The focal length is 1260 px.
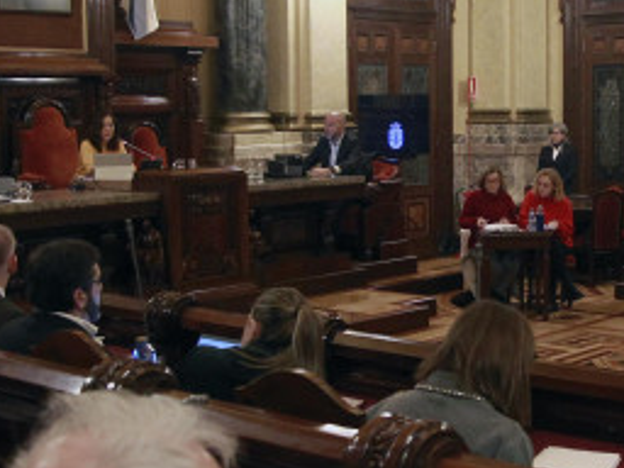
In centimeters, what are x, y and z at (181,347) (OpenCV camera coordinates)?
(-42, 37, 419)

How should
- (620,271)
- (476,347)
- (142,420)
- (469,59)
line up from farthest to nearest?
(469,59) → (620,271) → (476,347) → (142,420)

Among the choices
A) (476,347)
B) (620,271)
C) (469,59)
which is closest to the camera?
(476,347)

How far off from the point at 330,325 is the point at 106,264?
4.41 meters

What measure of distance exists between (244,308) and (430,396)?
545cm

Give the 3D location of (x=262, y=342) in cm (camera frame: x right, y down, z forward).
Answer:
(-13, 29, 342)

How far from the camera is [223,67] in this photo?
10048 mm

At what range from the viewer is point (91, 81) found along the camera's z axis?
928cm

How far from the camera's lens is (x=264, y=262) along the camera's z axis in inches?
356

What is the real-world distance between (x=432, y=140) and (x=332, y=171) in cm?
263

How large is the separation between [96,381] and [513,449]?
2.76 feet

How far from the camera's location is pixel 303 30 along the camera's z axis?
10315mm

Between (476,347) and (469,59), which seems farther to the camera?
(469,59)

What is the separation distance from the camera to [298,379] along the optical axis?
2.76 m

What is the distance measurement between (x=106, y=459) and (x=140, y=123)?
28.1 feet

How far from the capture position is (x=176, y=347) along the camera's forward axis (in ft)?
13.7

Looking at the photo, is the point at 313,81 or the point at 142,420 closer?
the point at 142,420

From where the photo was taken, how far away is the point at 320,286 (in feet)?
30.7

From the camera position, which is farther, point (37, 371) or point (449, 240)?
point (449, 240)

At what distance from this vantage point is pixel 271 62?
10316 mm

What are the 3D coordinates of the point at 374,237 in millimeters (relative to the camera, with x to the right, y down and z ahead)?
(496, 29, 9955)

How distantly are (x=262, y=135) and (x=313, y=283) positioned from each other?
146 centimetres

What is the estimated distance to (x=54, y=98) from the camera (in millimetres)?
9132
